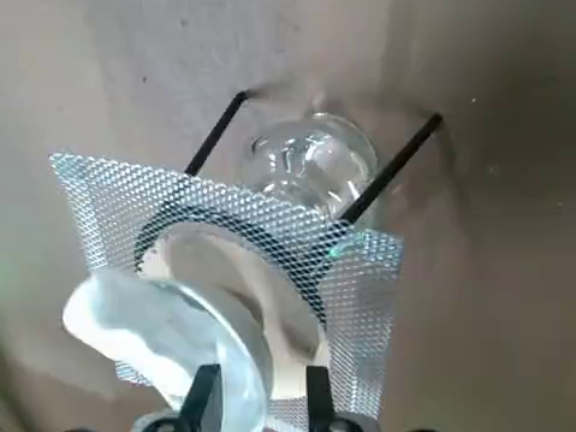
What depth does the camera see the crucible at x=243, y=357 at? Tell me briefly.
The camera is separated from the crucible at x=243, y=357 by 152 millimetres.

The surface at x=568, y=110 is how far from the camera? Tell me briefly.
The surface at x=568, y=110 appears at a camera distance of 208 millimetres.

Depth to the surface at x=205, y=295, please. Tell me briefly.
Looking through the camera, the surface at x=205, y=295 is about 152 millimetres away.

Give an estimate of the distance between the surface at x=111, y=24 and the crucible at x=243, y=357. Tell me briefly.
Measured in 3D, the distance from the surface at x=111, y=24 to the crucible at x=243, y=357 is 228 millimetres.

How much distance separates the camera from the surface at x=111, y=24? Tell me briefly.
The distance between the lens and the surface at x=111, y=24 is 282 millimetres.

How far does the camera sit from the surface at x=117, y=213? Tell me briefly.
Measured from the camera, the surface at x=117, y=213 is 169 millimetres away.

